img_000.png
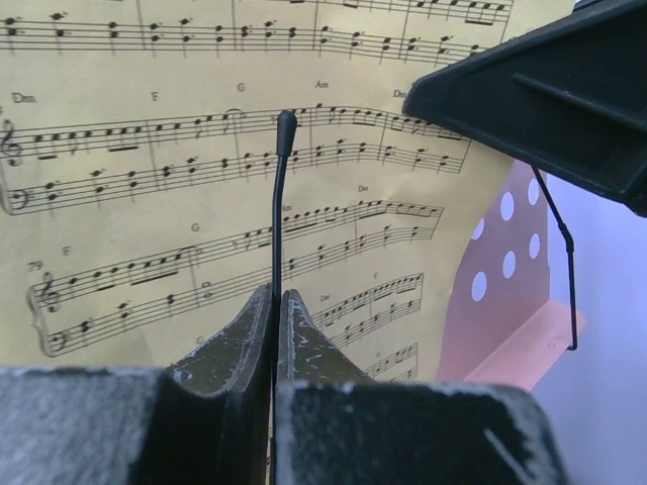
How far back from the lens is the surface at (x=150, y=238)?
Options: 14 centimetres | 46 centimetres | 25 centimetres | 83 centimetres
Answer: 14 centimetres
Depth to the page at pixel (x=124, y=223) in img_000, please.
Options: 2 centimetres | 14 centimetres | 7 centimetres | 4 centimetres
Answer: 14 centimetres
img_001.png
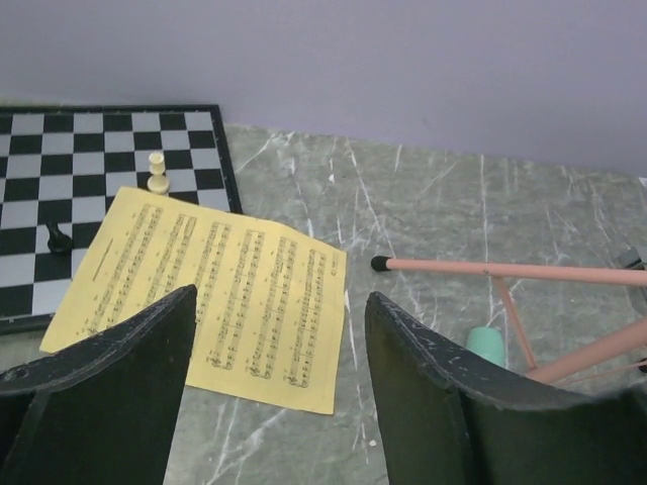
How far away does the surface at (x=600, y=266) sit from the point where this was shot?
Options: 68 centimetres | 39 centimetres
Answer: 68 centimetres
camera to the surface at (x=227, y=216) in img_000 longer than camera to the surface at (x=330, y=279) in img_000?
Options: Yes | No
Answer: No
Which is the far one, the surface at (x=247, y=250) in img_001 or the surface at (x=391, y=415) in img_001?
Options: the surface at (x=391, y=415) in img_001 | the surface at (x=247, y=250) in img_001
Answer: the surface at (x=247, y=250) in img_001
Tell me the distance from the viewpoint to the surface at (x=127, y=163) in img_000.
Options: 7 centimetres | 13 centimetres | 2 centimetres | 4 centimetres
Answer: 13 centimetres
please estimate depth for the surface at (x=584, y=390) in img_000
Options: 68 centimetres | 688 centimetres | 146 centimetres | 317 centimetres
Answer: 68 centimetres
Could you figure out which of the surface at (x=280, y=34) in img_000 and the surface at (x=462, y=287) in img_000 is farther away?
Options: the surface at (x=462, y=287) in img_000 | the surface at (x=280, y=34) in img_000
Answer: the surface at (x=462, y=287) in img_000
